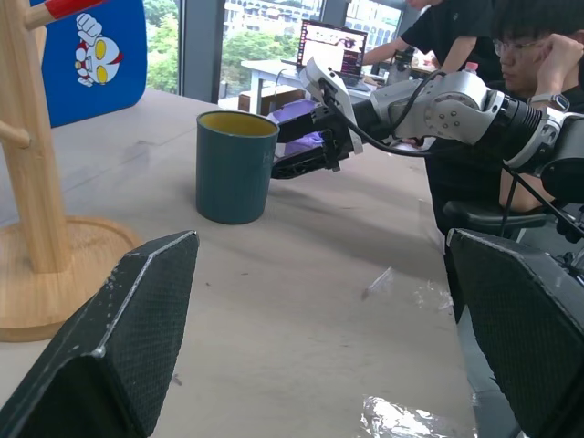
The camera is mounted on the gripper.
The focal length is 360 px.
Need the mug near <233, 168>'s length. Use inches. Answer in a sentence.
Tip to tip, the mug near <233, 168> measures about 4.3 inches.
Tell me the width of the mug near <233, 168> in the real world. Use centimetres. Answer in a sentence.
From the image, the width of the mug near <233, 168> is estimated at 6.8 centimetres.
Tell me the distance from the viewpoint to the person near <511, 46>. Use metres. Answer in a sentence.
From the lens, the person near <511, 46> is about 0.814 metres away.
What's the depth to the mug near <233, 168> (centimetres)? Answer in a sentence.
In camera coordinates, the mug near <233, 168> has a depth of 31.3 centimetres.
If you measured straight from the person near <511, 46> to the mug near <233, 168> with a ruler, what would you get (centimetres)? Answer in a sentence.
Taking depth into account, the person near <511, 46> and the mug near <233, 168> are 82.5 centimetres apart.
